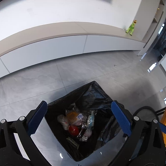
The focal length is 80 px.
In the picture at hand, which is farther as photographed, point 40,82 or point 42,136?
point 40,82

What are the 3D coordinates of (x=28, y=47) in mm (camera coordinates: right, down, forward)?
(-328, -216, 355)

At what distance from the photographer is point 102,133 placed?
31.9cm

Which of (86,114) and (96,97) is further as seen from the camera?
(86,114)

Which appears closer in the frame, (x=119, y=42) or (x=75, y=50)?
(x=75, y=50)

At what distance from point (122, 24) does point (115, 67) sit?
663mm

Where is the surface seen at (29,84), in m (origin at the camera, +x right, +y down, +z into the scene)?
(-0.467, 0.018, 0.577)

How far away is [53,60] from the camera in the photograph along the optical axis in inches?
29.81

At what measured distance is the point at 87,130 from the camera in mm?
447

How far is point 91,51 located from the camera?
2.172 feet

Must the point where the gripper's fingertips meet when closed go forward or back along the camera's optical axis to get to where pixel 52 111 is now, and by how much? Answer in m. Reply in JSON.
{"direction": "forward", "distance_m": 0.253}

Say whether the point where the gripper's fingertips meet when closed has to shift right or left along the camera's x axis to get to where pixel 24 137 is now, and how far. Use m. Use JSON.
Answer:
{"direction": "left", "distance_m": 0.040}

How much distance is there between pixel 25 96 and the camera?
1.714 ft

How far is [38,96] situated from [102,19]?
1006 millimetres

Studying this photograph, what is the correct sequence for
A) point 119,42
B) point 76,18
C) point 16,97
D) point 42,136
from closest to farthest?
point 42,136 → point 16,97 → point 76,18 → point 119,42

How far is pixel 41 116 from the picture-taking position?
8.4 centimetres

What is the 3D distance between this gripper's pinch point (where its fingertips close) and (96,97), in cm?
32.9

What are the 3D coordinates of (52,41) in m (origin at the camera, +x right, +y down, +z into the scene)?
(-0.185, -0.259, 0.419)

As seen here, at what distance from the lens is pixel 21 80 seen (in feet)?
1.89

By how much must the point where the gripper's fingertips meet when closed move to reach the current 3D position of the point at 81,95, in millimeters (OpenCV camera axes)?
(-4, 43, 352)

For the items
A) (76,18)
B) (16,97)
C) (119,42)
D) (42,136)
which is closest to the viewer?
(42,136)

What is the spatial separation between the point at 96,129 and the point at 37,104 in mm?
465

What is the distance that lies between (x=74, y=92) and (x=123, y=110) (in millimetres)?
345

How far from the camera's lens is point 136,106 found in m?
0.67

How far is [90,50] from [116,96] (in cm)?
48.1

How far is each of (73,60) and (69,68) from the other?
12.2cm

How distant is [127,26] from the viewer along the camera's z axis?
0.82 m
